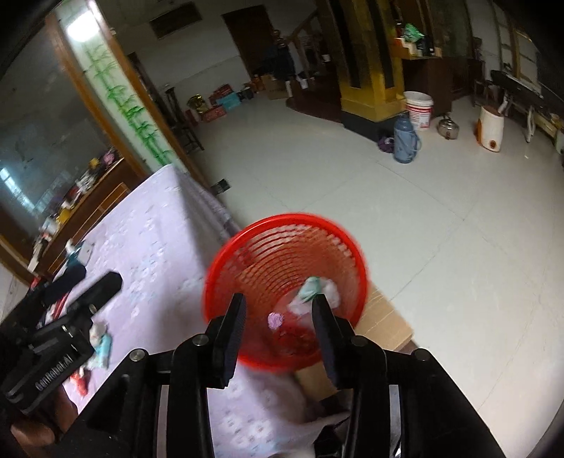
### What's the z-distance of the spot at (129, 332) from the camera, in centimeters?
It's about 31.4 centimeters away.

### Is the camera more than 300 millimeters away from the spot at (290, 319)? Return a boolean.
true

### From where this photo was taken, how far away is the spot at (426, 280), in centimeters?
I'd say 88.7 centimeters.

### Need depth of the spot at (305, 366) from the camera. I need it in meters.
The depth is 0.192 meters.

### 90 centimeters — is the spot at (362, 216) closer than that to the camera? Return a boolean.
false

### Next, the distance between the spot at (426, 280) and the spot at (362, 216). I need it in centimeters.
Approximately 54.5 centimeters.

